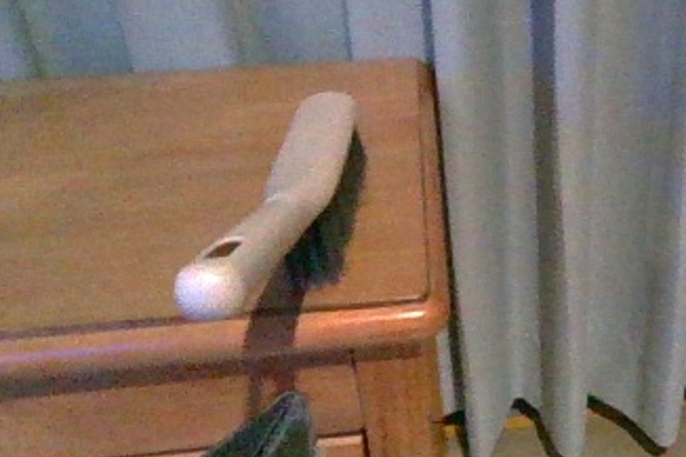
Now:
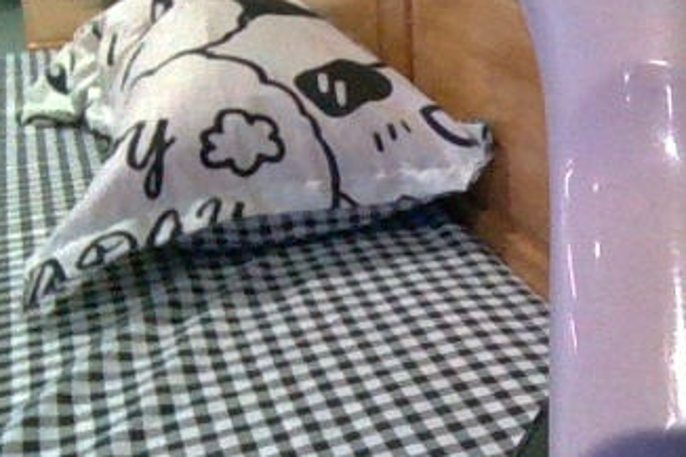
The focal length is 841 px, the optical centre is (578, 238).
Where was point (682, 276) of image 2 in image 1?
moved
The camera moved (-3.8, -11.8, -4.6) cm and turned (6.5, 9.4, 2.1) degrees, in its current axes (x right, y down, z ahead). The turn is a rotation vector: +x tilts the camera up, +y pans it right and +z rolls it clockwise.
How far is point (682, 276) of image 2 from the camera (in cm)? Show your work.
In image 1: it moved, so can't triangulate
Depth by eye ≈ 7.5 cm
